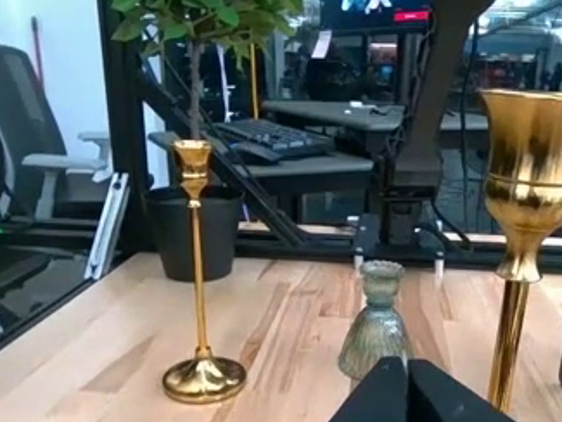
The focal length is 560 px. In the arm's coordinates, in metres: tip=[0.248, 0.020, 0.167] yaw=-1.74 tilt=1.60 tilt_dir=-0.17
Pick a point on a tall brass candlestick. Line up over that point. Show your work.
Tall brass candlestick: at (204, 379)
Going straight down, the gripper lands: below the picture
Error right in the picture ≈ -0.133 m
Error up in the picture ≈ 0.305 m
Picture right, in the arm's axes = (cos(yaw), sin(yaw)) = (cos(-1.74), sin(-1.74)) = (-0.168, -0.986)
Picture up, in the arm's axes = (-sin(yaw), cos(yaw)) = (0.986, -0.168)
Move = error right * picture right + error up * picture up = -0.133 * (-0.168, -0.986) + 0.305 * (0.986, -0.168) = (0.323, 0.080) m
Target = tip + move = (0.248, 0.020) + (0.323, 0.080) = (0.571, 0.100) m
Length of the move = sqrt(0.323^2 + 0.080^2) = 0.333 m
Lined up before the move (within 0.02 m)? 0.333 >= 0.02, so no
